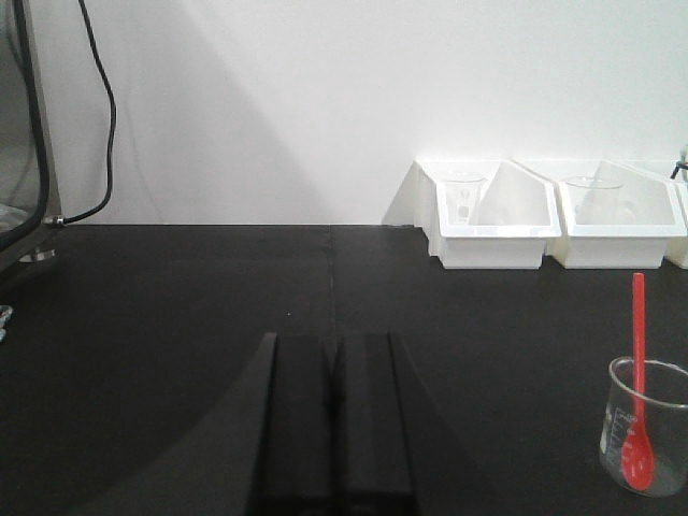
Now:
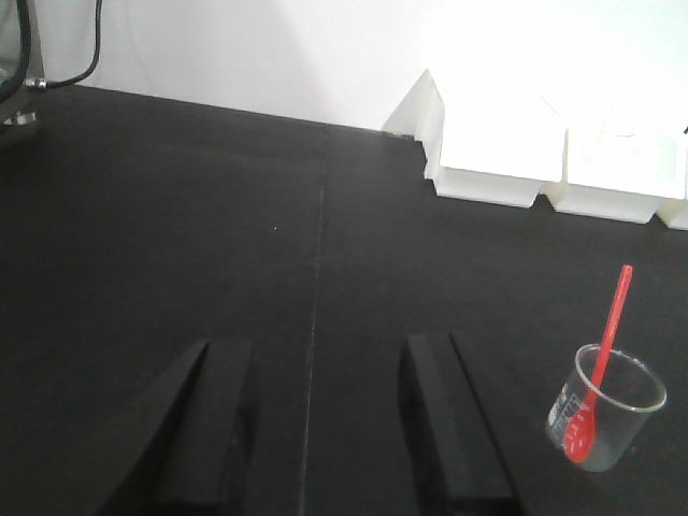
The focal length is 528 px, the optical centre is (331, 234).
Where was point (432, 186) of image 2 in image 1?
[439, 262]
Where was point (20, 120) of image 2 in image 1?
[39, 257]
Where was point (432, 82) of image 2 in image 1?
[421, 170]
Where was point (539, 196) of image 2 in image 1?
[545, 257]
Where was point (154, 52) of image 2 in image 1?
[161, 184]
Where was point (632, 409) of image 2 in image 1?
[681, 406]
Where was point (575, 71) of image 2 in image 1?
[552, 144]
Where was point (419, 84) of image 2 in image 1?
[409, 176]
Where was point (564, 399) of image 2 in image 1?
[610, 418]
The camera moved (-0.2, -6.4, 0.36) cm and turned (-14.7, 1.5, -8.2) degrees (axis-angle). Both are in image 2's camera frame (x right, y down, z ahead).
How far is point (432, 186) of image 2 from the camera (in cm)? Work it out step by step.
Same point in image 1: (439, 262)
Lens distortion: small
Without the rotation = (439, 262) rotated by (14.7, -1.5, 8.2) degrees = (431, 140)
Disparity in y = 140 - 186 = -46 px
Pixels from centre = 140 - 234 = -94 px
Depth = (focal length * move down - pixels from centre * move ahead) / disparity = (528 * (-6.4) - (-94) * 0.36) / (-46) = (-3379.2 - (-33.84)) / (-46) = -3345.36 / (-46) = 72.7 cm
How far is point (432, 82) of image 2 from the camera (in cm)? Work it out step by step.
Same point in image 1: (421, 170)
Lens distortion: small
Without the rotation = (421, 170) rotated by (14.7, -1.5, 8.2) degrees = (431, 40)
Disparity in y = 40 - 82 = -42 px
Pixels from centre = 40 - 234 = -194 px
Depth = (focal length * move down - pixels from centre * move ahead) / disparity = (528 * (-6.4) - (-194) * 0.36) / (-42) = (-3379.2 - (-69.84)) / (-42) = -3309.36 / (-42) = 78.8 cm
